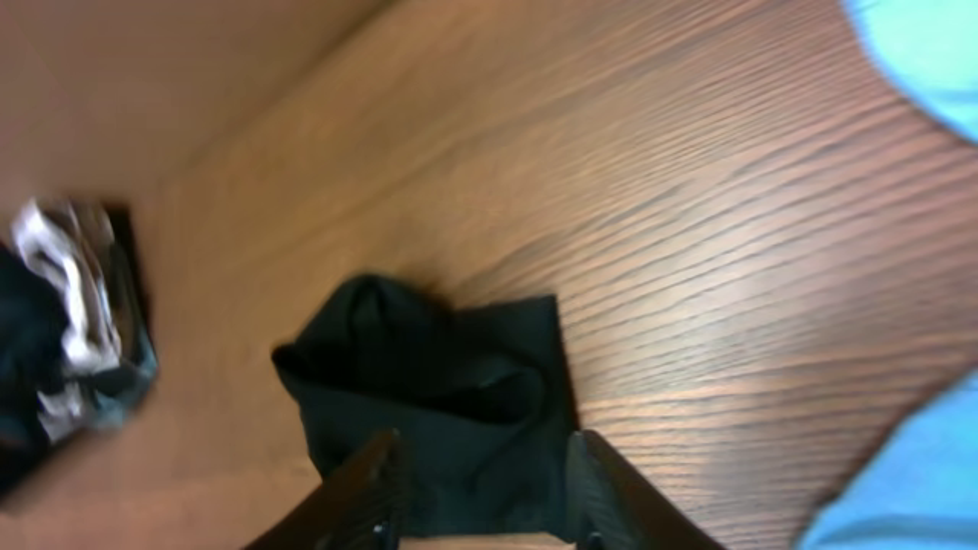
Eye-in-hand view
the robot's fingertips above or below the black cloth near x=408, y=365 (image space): below
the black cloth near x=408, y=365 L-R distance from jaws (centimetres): left 6
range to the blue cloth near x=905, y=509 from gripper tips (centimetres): 28
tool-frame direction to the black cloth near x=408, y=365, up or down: down
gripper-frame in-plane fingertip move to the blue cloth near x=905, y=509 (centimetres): right 21, then down 14
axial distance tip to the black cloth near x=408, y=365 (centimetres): 24
